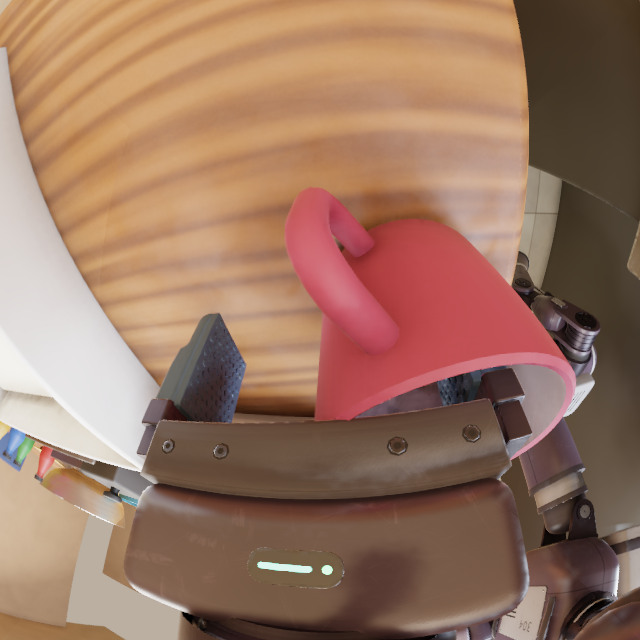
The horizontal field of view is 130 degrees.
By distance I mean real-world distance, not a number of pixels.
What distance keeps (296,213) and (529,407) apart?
0.12 m

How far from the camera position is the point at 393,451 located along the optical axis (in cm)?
5.6

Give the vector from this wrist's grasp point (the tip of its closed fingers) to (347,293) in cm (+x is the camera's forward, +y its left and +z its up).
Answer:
(-7.5, -0.2, 1.0)

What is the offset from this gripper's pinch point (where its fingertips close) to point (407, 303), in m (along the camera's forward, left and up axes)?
(-0.057, -0.020, 0.009)

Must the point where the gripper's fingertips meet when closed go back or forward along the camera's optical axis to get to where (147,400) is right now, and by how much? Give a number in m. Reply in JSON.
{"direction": "forward", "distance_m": 0.067}

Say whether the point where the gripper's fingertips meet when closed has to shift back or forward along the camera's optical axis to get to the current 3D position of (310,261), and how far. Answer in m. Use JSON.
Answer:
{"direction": "back", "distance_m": 0.075}

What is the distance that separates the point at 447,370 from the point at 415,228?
7.4 cm

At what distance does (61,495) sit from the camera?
0.45m

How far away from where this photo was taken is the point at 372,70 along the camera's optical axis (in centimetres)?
8.0

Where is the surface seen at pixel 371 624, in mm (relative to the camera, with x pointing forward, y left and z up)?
(28, -9, -54)

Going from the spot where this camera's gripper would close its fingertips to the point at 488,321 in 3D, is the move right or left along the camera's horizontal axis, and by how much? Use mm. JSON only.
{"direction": "right", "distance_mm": 37}

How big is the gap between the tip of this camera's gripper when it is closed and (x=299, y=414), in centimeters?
12.9

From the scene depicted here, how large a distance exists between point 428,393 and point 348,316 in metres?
0.11

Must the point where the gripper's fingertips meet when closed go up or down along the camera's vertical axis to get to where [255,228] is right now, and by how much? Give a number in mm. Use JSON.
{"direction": "up", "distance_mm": 49}

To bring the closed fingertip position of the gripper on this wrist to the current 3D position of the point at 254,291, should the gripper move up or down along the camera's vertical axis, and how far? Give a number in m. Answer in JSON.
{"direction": "up", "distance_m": 0.020}

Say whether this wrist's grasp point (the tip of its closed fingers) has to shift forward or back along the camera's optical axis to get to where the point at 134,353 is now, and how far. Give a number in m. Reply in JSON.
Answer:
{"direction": "forward", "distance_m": 0.062}

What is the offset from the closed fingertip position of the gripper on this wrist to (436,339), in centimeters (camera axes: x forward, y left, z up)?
(-7.1, -2.3, 0.0)

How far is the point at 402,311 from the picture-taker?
0.07 meters

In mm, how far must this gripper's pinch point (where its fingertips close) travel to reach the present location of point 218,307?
71

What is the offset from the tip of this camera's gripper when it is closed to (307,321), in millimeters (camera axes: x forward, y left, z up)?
(34, 11, 4)
